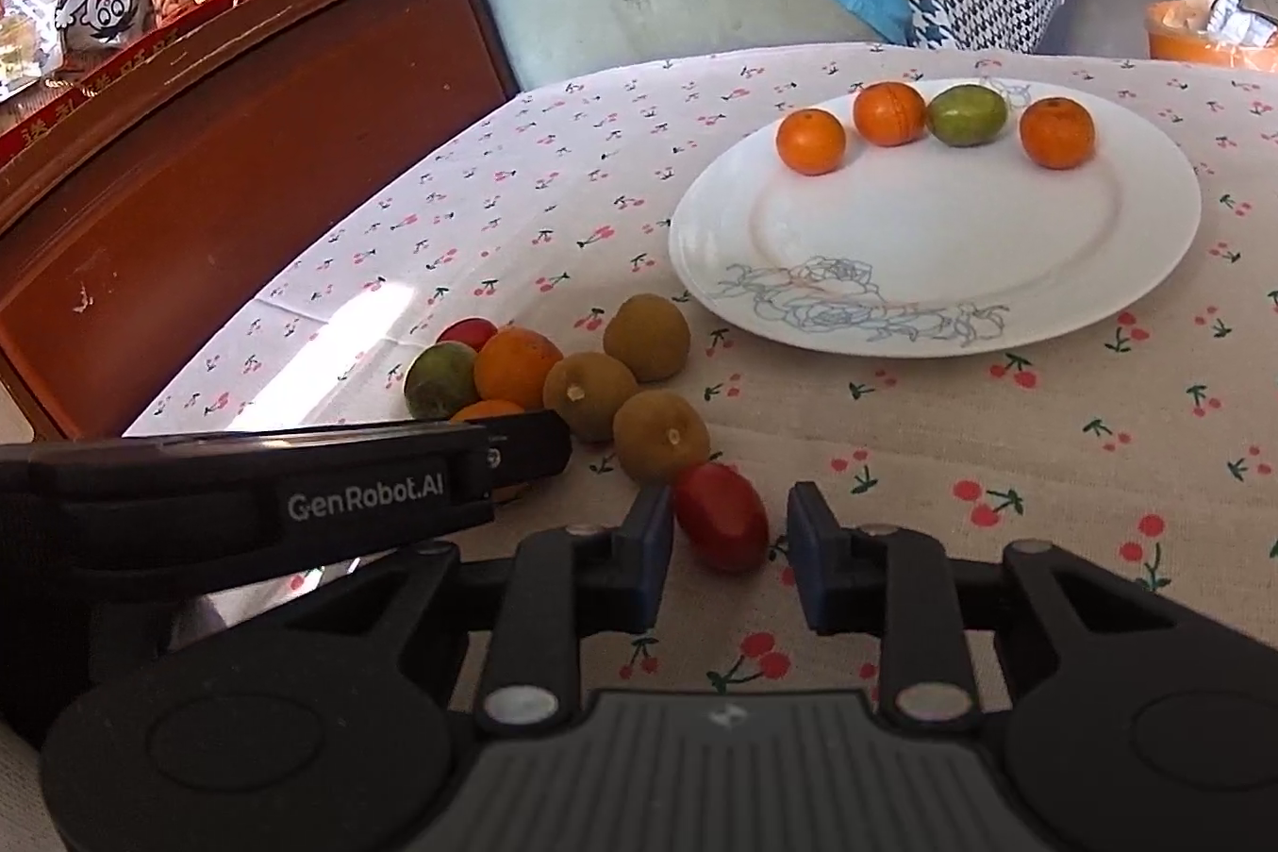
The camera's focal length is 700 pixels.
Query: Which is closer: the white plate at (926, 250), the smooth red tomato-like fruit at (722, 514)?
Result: smooth red tomato-like fruit
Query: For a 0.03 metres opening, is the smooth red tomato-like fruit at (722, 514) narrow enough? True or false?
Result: true
